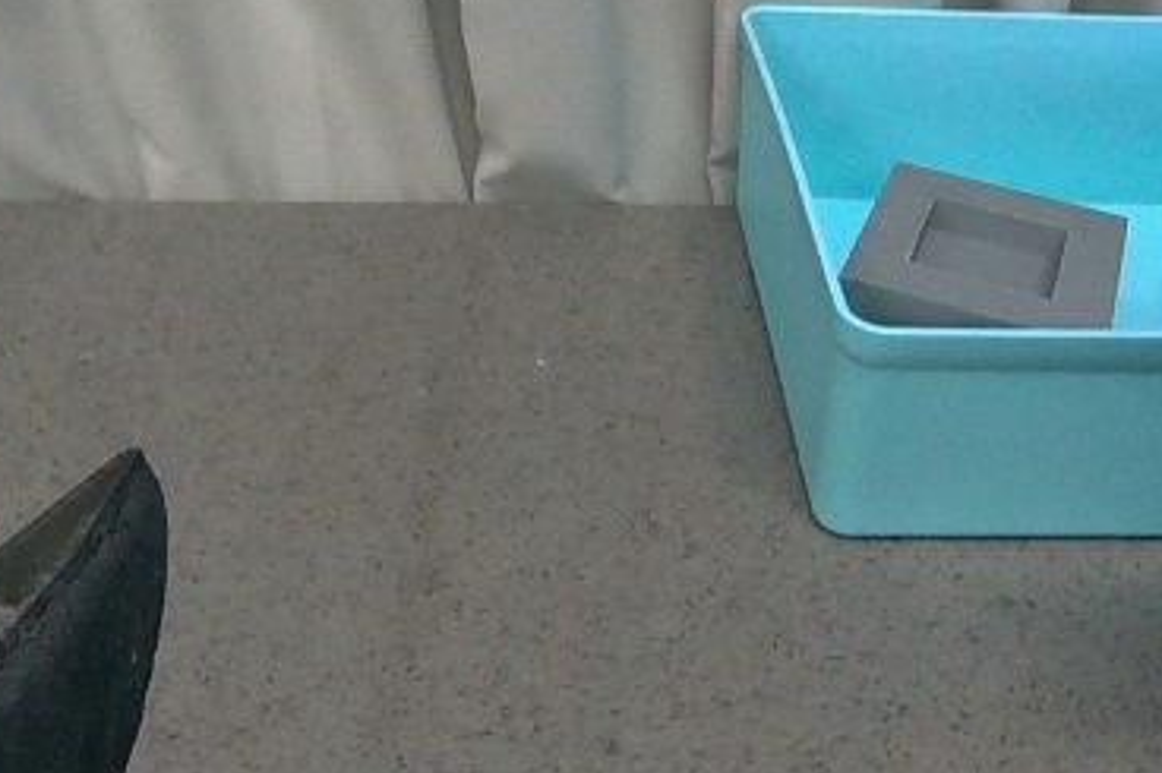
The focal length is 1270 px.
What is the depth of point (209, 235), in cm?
60.2
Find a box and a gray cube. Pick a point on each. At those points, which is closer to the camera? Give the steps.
Box: pixel (1034, 459), depth ~ 41.9 cm
Gray cube: pixel (955, 247), depth ~ 47.5 cm
Comparison: 41.9 < 47.5
Closer: box
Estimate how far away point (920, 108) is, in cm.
60.7
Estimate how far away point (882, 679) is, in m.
0.401
